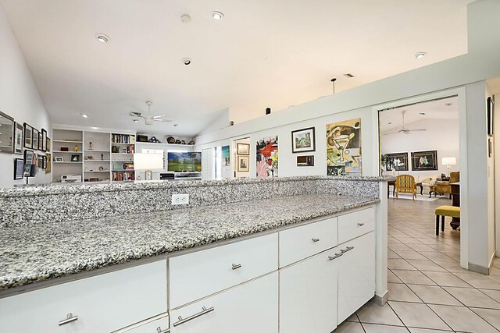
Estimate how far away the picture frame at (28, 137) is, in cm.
334.4
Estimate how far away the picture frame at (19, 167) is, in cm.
284.8
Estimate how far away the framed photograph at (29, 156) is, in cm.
328.1
